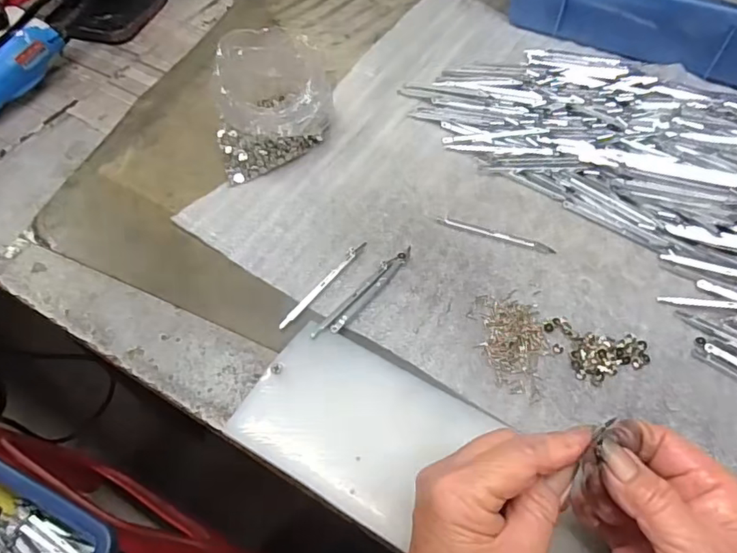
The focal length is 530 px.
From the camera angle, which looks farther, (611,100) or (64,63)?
(64,63)

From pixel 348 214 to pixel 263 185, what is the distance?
78 mm

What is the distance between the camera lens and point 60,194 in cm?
44.1

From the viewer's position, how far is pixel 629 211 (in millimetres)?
419

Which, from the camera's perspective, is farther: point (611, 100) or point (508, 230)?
point (611, 100)

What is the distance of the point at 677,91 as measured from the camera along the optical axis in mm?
482

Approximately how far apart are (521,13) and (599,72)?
0.366 feet

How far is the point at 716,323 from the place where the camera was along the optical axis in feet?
1.20

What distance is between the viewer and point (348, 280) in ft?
1.30

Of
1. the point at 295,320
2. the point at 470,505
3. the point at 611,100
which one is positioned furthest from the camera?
the point at 611,100

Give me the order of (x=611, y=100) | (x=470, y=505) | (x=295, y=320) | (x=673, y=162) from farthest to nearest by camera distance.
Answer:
(x=611, y=100) > (x=673, y=162) > (x=295, y=320) > (x=470, y=505)

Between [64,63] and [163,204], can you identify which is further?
[64,63]

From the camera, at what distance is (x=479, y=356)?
0.36m

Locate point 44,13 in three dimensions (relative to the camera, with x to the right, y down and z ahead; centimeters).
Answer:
(-34.2, -27.7, 56.7)

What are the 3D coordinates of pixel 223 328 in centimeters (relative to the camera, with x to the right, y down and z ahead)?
(-10.2, 3.6, 37.8)

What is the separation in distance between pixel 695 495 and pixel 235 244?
32.8cm

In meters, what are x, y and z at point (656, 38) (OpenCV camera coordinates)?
(0.271, -0.224, 0.501)

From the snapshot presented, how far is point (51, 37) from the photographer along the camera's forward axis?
49.0 centimetres

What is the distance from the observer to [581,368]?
1.165ft

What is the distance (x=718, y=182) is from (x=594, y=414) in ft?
0.68

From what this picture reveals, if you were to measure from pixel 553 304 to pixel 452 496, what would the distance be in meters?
0.20

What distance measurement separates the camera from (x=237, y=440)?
1.092 ft

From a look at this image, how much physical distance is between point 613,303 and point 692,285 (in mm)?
61
